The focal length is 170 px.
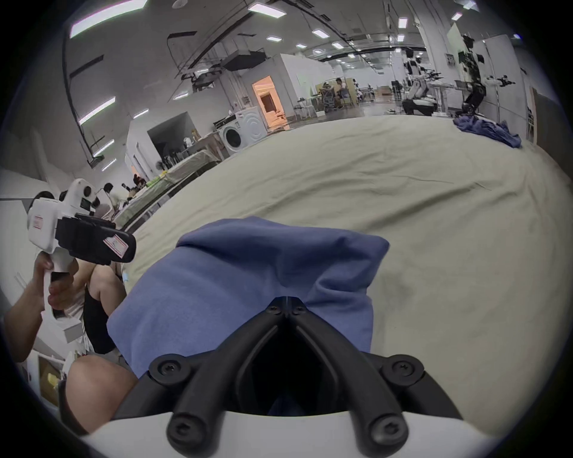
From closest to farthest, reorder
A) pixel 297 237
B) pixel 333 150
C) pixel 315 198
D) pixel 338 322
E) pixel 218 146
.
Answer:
1. pixel 338 322
2. pixel 297 237
3. pixel 315 198
4. pixel 333 150
5. pixel 218 146

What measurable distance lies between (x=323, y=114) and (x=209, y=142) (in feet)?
14.196

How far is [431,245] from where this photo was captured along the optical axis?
12.0 centimetres

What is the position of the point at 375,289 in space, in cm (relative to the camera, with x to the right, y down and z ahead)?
(6.6, 4.5, 11.1)

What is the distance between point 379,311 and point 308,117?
6891 mm

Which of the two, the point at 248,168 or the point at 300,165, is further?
the point at 248,168

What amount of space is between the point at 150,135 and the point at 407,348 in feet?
24.789

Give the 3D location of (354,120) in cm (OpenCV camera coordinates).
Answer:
(33.4, -54.0, 68.3)

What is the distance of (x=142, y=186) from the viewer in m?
4.551

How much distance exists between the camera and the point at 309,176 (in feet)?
0.996

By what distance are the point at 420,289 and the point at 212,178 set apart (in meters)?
0.680

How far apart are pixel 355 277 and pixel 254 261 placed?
0.075m

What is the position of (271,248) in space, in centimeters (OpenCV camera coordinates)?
(-1.1, 1.4, 12.5)

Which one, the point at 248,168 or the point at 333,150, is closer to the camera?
the point at 333,150

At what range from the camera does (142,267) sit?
274 millimetres

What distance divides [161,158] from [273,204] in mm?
7123

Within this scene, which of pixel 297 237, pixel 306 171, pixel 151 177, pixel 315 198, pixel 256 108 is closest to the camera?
pixel 297 237

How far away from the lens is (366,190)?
21.3 centimetres

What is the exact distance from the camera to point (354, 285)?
105mm

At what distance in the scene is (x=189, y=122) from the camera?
536.6 centimetres

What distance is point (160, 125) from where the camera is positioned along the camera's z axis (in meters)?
4.503

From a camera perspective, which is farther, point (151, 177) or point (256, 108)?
point (151, 177)

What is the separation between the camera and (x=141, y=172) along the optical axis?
14.506 feet
